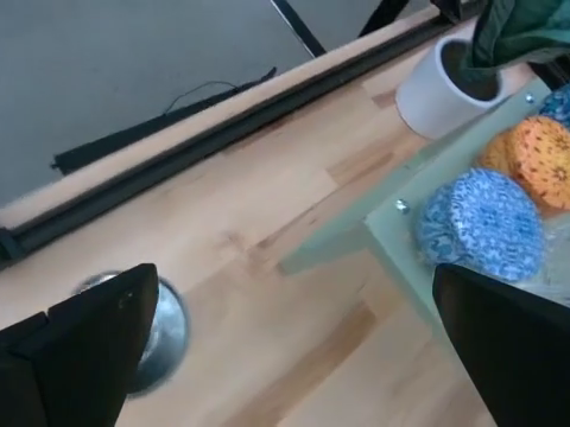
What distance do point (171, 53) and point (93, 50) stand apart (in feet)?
0.870

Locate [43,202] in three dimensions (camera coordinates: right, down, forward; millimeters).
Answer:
(-199, -9, 304)

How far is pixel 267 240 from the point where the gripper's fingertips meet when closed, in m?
0.257

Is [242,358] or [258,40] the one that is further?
[258,40]

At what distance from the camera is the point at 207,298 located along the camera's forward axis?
1.076 ft

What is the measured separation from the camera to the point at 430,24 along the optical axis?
1.711 feet

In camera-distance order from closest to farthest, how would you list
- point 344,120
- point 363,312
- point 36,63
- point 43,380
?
point 43,380, point 363,312, point 344,120, point 36,63

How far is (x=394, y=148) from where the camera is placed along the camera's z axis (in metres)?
0.458

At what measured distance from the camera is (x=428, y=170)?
0.249m

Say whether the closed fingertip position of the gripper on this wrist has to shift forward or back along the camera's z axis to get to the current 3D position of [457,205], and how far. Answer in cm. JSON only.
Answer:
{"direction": "forward", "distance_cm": 8.5}

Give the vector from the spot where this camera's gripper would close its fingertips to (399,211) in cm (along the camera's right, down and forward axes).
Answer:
(6.3, -2.1, 12.0)

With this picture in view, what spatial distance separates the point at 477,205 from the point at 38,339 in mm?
194

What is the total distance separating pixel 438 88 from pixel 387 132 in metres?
0.071

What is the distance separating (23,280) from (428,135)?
0.449 m

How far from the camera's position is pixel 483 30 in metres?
0.377

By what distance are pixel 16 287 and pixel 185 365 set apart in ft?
0.472

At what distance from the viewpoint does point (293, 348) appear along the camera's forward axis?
340 millimetres

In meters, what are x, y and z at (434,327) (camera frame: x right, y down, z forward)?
(0.085, 0.066, 0.223)

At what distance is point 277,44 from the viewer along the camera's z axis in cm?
158.1

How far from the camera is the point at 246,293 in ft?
1.120

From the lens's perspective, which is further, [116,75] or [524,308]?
[116,75]

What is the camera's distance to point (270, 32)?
62.59 inches

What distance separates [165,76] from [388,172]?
1.139 metres

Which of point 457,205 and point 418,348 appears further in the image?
point 418,348

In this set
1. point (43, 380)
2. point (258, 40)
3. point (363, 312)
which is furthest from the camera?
point (258, 40)

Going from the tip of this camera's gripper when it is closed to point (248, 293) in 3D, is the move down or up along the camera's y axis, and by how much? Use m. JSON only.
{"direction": "down", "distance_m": 0.051}

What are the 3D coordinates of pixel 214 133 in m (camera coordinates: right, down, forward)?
(-0.068, -0.077, 0.366)
